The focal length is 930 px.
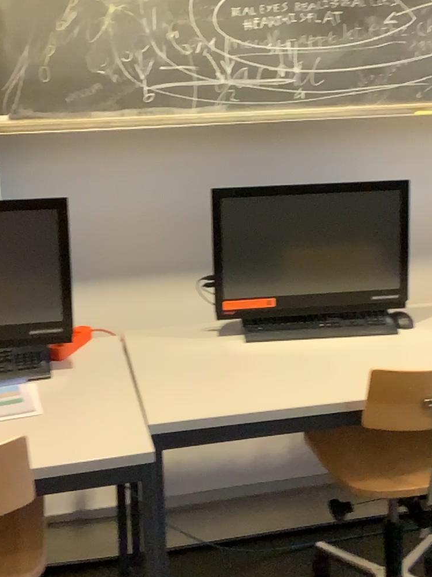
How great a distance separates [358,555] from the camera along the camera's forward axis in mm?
2780

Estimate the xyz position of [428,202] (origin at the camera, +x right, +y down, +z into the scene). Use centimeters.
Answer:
(73, -29, 314)

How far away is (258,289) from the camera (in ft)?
8.86

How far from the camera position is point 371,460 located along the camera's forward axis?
2.45m

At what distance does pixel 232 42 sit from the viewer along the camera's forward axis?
2619 mm

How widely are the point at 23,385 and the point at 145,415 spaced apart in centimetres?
38

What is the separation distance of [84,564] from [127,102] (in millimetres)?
1403

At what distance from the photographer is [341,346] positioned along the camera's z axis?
250 centimetres

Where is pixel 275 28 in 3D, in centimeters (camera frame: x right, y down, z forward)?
(17, -75, 263)

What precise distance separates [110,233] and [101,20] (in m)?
0.71

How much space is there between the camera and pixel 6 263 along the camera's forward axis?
244 centimetres

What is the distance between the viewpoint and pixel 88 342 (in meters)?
2.65

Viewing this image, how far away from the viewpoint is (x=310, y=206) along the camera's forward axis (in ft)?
8.62

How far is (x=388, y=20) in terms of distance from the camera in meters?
2.69

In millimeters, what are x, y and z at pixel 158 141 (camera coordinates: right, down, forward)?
(-182, -460, 2892)
